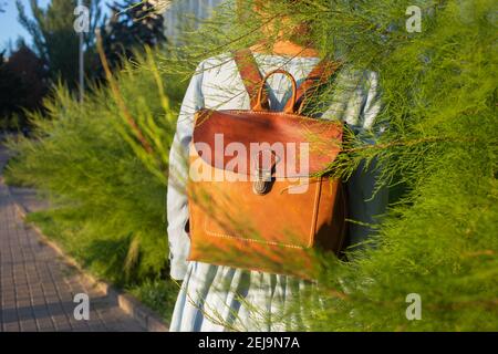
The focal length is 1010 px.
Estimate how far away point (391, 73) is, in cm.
153.0
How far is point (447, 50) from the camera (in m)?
1.376
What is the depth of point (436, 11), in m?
1.439
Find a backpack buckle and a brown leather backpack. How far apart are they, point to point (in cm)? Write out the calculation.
Backpack buckle: pixel (263, 170), depth ≈ 169.2 cm
Brown leather backpack: pixel (265, 180), depth ≈ 170.3 cm
Offset across the image ≈ 1.7 cm
Depth offset = 170.3 - 169.2 = 1.1 cm
Distance = sqrt(offset across the image^2 + depth offset^2) = sqrt(1.7^2 + 1.1^2) = 2.0 cm
